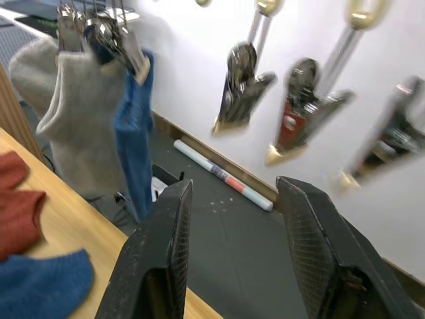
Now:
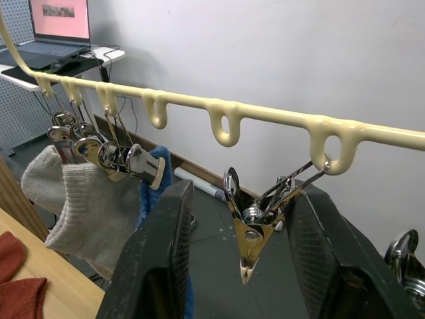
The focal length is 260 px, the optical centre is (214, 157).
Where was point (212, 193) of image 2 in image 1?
[208, 168]
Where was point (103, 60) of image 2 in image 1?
[116, 20]
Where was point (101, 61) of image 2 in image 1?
[115, 21]
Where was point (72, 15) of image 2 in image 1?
out of view
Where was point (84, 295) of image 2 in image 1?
[77, 210]
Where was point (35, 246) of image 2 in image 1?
[37, 167]
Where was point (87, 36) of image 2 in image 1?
out of view
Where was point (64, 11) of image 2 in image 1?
out of view
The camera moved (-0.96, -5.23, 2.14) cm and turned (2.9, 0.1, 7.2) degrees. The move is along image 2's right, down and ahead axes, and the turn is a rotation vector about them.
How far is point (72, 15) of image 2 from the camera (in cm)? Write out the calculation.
Same point in image 1: out of view, so can't triangulate
Depth: about 106.3 cm
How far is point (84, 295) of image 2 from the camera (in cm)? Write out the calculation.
Same point in image 1: (77, 210)
Lens distortion: small
Without the rotation = (77, 210) rotated by (-2.9, -0.1, -7.2) degrees = (83, 241)
Shift in y = 241 - 295 = -54 px
Pixels from centre = 241 - 157 = 84 px
Depth = (focal length * move down - pixels from centre * move ahead) / shift = (260 * (-5.23) - 84 * 2.14) / (-54) = (-1359.8 - 179.76) / (-54) = -1539.56 / (-54) = 28.5 cm
